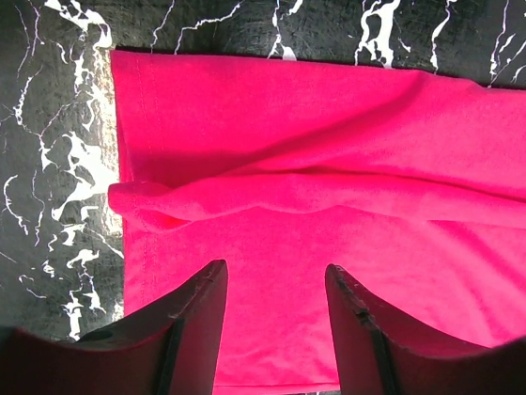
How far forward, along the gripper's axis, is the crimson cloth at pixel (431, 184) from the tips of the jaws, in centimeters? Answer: 10.8 centimeters.
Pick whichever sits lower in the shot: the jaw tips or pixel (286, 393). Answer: Pixel (286, 393).
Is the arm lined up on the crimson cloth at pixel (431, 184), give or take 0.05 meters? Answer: No.
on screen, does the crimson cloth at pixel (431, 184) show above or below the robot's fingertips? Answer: Above.
